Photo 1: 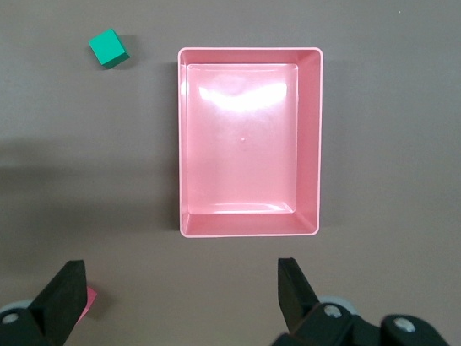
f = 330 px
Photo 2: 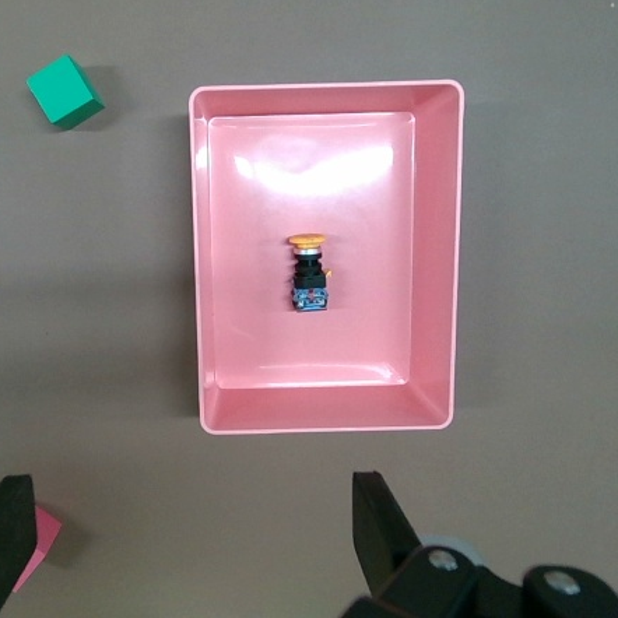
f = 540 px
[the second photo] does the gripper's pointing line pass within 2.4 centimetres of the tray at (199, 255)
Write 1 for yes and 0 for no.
0
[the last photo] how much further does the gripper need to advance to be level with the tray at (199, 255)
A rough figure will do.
36 centimetres
